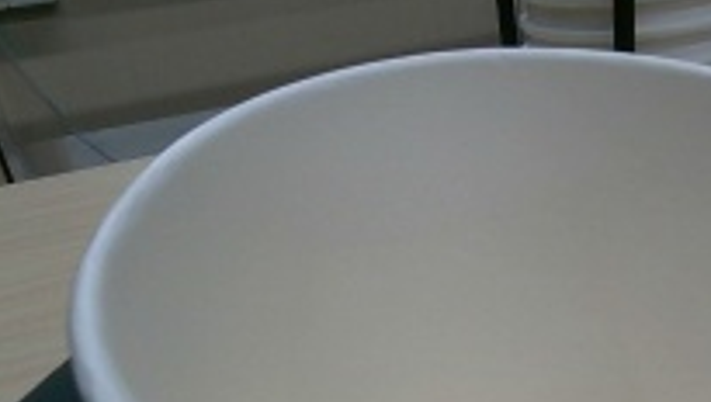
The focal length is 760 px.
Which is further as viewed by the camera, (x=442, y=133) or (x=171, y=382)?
(x=442, y=133)

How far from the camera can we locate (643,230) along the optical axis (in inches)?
3.73

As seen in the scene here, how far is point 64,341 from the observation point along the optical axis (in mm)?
288

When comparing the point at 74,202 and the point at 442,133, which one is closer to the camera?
the point at 442,133

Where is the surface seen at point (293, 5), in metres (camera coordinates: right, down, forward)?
(-0.121, -0.398, 1.628)

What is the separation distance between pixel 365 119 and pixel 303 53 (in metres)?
1.607

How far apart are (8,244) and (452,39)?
1.435 metres

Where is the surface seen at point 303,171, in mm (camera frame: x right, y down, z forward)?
(-6, -3, 95)

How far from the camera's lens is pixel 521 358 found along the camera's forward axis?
10.7 cm

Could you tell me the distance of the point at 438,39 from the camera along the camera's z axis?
1.706 metres

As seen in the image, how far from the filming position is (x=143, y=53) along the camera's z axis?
5.315 feet

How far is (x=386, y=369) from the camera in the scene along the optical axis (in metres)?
0.106

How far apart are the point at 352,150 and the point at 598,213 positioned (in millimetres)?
33

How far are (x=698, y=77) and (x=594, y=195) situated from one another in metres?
0.020

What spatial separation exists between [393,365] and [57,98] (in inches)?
65.04

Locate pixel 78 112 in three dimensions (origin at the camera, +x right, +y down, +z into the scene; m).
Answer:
(-0.557, -0.174, 1.645)

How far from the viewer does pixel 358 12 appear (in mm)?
1656

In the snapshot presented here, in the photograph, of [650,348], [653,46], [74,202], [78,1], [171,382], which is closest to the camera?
[171,382]

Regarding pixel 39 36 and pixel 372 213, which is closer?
pixel 372 213

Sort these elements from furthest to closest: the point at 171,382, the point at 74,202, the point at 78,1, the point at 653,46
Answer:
the point at 78,1
the point at 74,202
the point at 653,46
the point at 171,382

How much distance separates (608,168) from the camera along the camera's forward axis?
0.313ft

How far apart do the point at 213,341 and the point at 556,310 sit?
47mm

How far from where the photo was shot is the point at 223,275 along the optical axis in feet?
0.286
